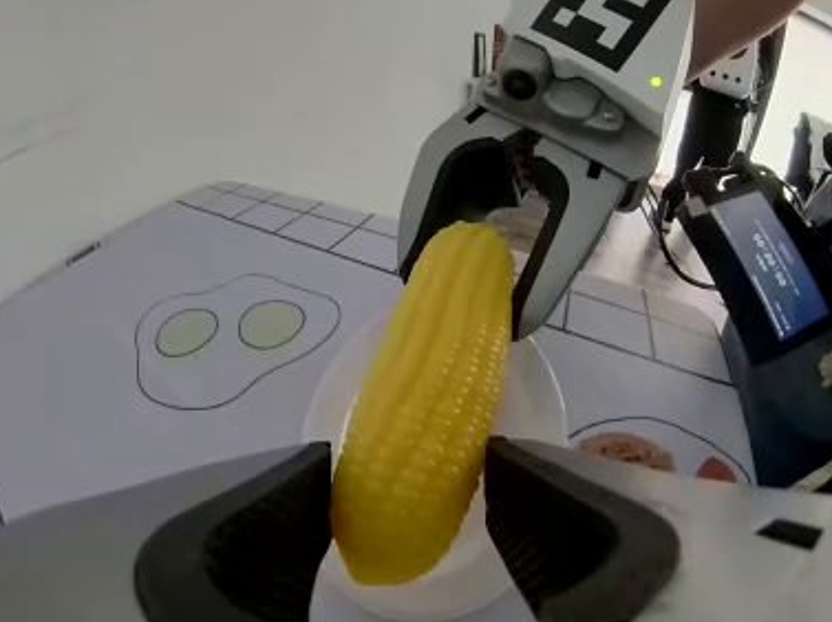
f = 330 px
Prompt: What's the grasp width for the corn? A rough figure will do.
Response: About 4 centimeters.

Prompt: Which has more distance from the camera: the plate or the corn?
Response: The plate.

